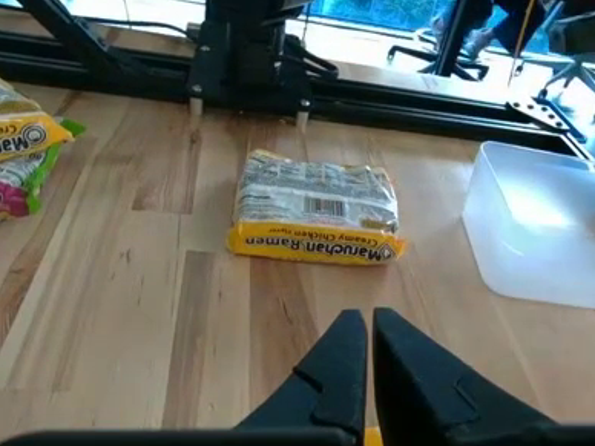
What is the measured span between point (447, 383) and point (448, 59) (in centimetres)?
292.1

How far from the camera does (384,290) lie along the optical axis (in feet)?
1.16

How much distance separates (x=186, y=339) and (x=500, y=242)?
0.23 meters

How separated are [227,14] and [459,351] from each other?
364 millimetres

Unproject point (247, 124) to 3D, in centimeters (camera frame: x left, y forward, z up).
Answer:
(4.9, 50.8, 9.8)

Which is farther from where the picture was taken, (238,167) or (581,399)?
(238,167)

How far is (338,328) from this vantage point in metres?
0.09

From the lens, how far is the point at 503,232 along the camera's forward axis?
0.35 m

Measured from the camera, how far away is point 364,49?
3.28 metres

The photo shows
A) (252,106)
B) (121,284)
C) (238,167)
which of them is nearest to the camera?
(121,284)

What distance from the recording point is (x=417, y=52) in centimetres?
318.7

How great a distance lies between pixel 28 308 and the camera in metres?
0.29

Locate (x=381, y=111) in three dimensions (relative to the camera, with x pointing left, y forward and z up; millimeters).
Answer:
(-92, 547, 122)

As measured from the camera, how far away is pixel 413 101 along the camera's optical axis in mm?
590

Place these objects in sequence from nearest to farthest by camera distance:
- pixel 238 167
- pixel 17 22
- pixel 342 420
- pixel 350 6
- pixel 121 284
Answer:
pixel 342 420 < pixel 121 284 < pixel 238 167 < pixel 17 22 < pixel 350 6

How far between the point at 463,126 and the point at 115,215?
0.39m

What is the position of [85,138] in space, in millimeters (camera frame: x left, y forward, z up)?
(181, 440, 72)

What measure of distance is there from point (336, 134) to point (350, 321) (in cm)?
44.6

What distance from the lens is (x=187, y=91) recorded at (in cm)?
49.2

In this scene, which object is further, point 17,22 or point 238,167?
point 17,22

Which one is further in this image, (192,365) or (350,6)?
(350,6)

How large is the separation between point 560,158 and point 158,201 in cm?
35.4

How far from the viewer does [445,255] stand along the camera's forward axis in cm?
39.4
